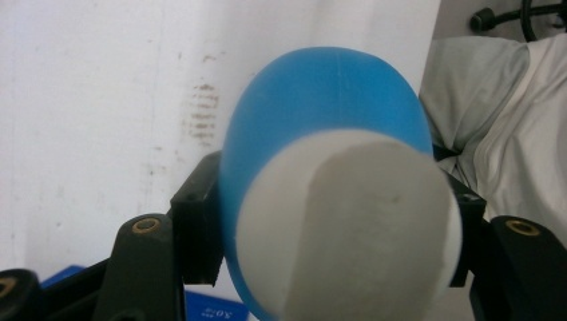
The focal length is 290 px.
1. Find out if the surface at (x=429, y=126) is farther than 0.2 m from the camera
yep
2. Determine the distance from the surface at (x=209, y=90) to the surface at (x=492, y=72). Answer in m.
0.404 m
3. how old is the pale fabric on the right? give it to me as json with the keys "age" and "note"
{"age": null, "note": "can't tell the fabric's age from a photo"}
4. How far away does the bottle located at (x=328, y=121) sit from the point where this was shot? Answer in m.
0.073 m
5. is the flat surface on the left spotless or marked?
it's marked, with some dark smudges on it.
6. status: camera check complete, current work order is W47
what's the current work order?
the current work order is W47.
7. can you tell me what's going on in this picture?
a black gripper has its fingers on either side of a rounded blue and white object, seen up close over a white surface. there's some pale, wrinkled fabric off to the right, and a bit of something blue with white print near the bottom left.
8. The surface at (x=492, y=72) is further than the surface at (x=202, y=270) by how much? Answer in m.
0.341 m
